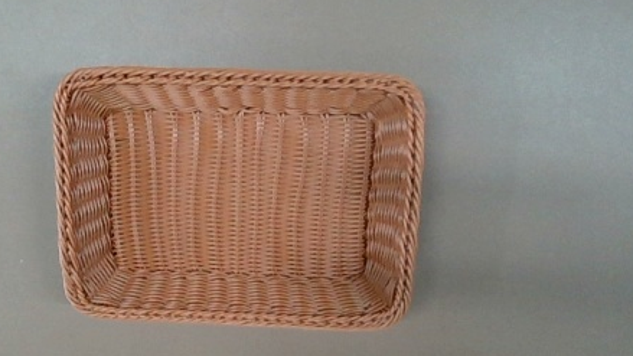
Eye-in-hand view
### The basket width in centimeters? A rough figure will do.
24 cm

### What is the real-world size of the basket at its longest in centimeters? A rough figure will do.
34 cm

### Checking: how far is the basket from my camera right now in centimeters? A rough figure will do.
59 cm

